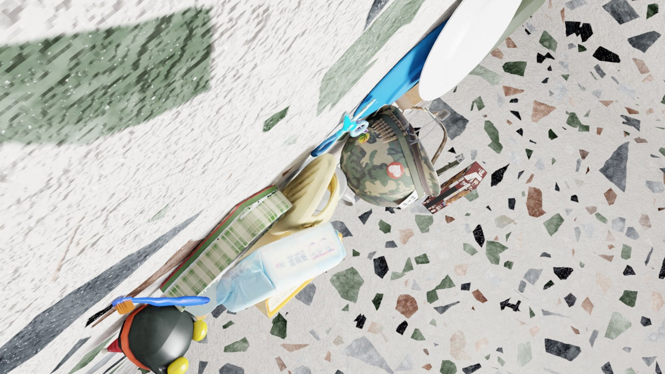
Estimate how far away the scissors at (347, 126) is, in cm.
70.6
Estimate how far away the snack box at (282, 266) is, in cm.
88.7
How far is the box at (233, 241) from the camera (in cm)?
68.1
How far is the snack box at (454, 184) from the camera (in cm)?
93.7
